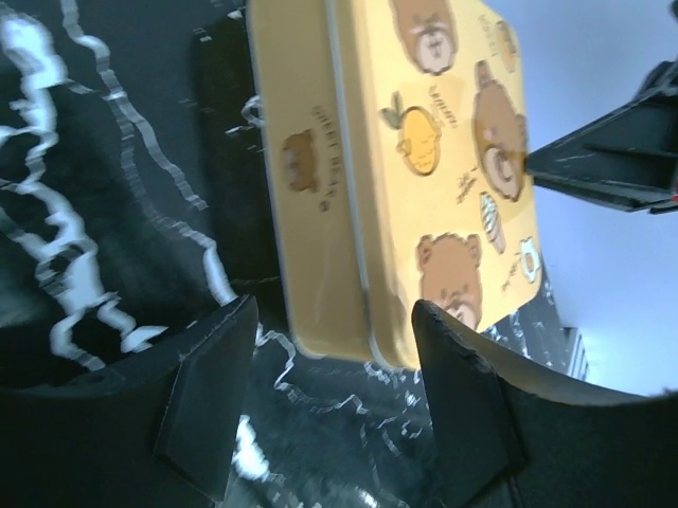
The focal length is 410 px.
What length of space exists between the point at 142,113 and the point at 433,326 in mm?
125

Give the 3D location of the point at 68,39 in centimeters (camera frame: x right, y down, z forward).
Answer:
(-8.7, -7.0, 13.0)

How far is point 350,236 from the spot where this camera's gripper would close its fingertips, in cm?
2.9

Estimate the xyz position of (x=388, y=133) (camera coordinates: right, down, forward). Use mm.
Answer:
(18, -47, 155)

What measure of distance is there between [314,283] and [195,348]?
3.27 inches

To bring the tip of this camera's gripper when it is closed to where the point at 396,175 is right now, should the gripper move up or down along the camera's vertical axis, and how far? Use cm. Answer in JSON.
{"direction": "up", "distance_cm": 5.1}

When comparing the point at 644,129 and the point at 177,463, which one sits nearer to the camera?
the point at 177,463

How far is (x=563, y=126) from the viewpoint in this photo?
43.3cm

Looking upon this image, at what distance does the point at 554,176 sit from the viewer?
26.2cm

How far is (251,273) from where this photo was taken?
17.8 cm

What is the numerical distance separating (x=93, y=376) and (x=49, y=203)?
0.076 m

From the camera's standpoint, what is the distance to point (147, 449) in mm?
65

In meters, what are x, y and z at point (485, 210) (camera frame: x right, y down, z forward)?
(0.076, -0.025, 0.217)

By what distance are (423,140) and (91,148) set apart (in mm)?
124

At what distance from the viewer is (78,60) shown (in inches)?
5.21

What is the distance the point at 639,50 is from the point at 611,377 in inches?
18.79

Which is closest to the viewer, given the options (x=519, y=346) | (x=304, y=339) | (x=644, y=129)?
(x=304, y=339)

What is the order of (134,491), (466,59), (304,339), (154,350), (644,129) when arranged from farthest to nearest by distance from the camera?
(644,129) → (466,59) → (304,339) → (154,350) → (134,491)

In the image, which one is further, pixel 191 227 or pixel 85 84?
pixel 191 227

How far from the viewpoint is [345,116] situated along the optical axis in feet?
0.500

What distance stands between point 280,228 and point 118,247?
0.211 feet

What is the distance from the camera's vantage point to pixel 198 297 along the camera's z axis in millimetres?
159

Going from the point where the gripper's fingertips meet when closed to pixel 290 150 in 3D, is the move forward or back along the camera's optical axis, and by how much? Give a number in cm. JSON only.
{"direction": "forward", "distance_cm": 1.9}

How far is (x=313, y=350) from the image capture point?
0.612 feet

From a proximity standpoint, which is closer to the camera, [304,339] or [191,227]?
[191,227]

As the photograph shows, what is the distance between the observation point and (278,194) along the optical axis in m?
0.176

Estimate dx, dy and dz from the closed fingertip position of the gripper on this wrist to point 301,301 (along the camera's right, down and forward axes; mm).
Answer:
(-15, -1, 30)
